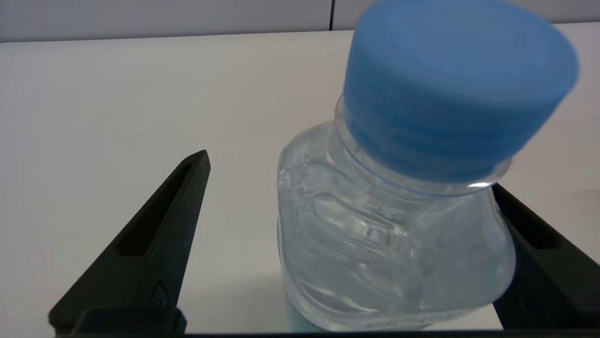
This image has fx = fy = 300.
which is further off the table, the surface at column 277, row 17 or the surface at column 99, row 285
the surface at column 99, row 285
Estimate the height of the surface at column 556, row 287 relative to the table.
roughly 13 cm
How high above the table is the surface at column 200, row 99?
roughly 0 cm
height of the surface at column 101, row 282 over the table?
roughly 12 cm
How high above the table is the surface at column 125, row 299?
roughly 13 cm
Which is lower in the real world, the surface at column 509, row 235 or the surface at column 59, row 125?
the surface at column 59, row 125
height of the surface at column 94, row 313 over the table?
roughly 13 cm
